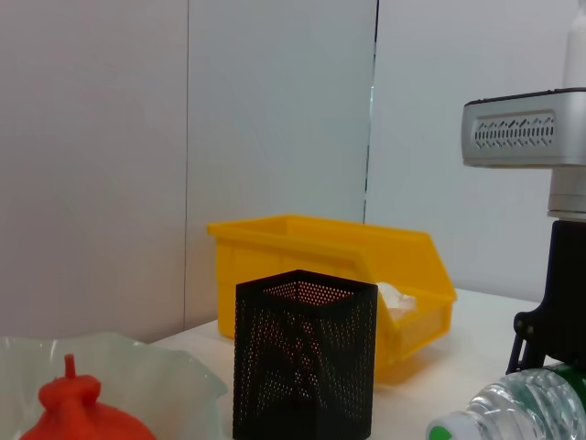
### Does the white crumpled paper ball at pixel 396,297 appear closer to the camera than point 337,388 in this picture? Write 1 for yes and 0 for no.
0

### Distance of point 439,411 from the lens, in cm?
Approx. 44.8 centimetres.

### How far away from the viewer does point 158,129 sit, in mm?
Approx. 557 millimetres.

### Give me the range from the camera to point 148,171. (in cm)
Approx. 55.4 centimetres.

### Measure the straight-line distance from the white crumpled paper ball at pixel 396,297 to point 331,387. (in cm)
Approx. 19.7 centimetres.

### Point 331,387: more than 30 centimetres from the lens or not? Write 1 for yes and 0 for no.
1

